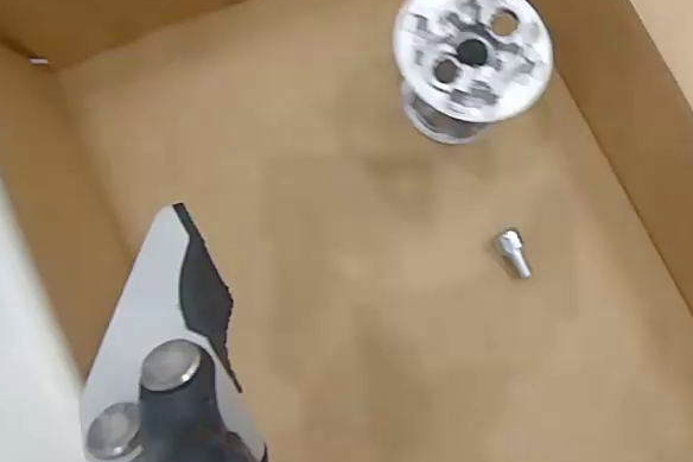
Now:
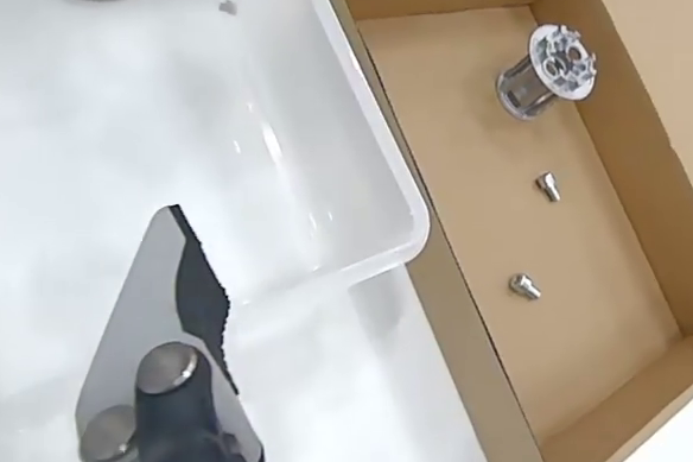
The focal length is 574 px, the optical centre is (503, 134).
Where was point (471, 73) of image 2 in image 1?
[350, 82]
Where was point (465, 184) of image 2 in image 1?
[339, 284]
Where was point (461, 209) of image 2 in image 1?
[328, 332]
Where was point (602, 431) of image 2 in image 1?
out of view
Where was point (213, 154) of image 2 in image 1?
out of view
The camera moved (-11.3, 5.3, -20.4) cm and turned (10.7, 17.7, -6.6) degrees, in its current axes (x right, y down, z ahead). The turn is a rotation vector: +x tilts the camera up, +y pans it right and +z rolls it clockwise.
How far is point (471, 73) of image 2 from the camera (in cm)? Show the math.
Same point in image 1: (350, 82)
Lens distortion: small
Corrected for the turn = (350, 82) rotated by (-10.7, -17.7, 6.6) degrees = (138, 159)
Parallax in x = 138 - 471 = -333 px
Pixels from centre = 138 - 503 = -365 px
Depth = (focal length × move right - pixels from centre × move ahead) / parallax = (574 × (-11.3) - (-365) × (-20.4)) / (-333) = (-6486.2 - 7446) / (-333) = -13932.2 / (-333) = 41.8 cm
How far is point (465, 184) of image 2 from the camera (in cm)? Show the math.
Same point in image 1: (339, 284)
Lens distortion: small
Corrected for the turn = (339, 284) rotated by (-10.7, -17.7, 6.6) degrees = (69, 406)
Parallax in x = 69 - 465 = -396 px
Pixels from centre = 69 - 503 = -434 px
Depth = (focal length × move right - pixels from centre × move ahead) / parallax = (574 × (-11.3) - (-434) × (-20.4)) / (-396) = (-6486.2 - 8853.6) / (-396) = -15339.8 / (-396) = 38.7 cm
